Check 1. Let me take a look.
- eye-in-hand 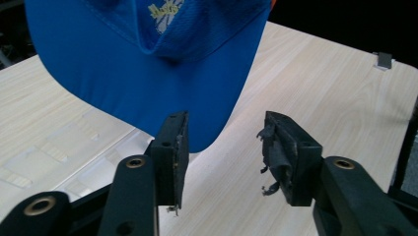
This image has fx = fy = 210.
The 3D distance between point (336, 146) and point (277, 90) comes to 0.119 meters.
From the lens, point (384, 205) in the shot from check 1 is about 0.053 meters away.
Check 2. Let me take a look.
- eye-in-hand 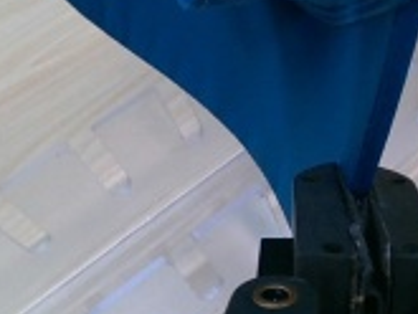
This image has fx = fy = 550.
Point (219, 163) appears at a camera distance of 0.271 meters.
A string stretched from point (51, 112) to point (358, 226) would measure 0.263 meters.
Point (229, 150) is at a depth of 0.271 meters.
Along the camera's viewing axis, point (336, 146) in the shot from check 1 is 0.272 meters out.
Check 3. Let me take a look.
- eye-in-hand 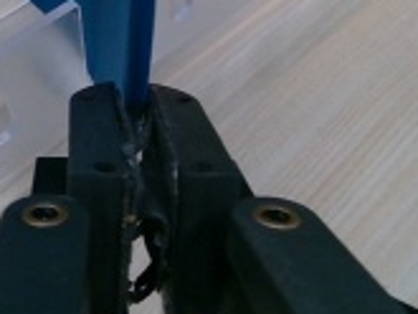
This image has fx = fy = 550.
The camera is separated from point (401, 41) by 0.249 meters.
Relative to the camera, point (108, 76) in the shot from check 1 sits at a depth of 0.173 meters.
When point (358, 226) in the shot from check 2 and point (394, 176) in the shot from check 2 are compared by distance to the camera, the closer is point (358, 226) in the shot from check 2.
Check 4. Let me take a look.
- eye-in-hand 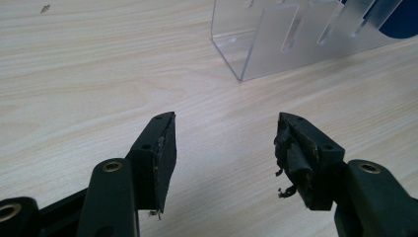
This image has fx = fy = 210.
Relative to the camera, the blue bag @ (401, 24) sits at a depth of 0.190 meters.
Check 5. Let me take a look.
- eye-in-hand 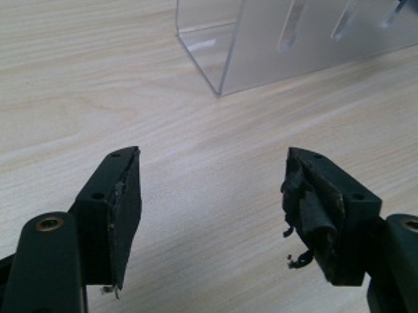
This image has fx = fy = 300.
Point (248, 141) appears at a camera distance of 0.167 meters.
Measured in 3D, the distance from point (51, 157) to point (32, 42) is 0.091 meters.
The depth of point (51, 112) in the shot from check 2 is 0.323 meters.
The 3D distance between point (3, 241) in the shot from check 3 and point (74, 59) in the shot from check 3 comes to 0.105 meters.
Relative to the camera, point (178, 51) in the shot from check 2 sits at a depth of 0.172 meters.
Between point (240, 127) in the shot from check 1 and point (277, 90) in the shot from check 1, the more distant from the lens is point (277, 90) in the shot from check 1.
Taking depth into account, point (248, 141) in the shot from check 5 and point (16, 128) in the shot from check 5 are 0.122 meters apart.
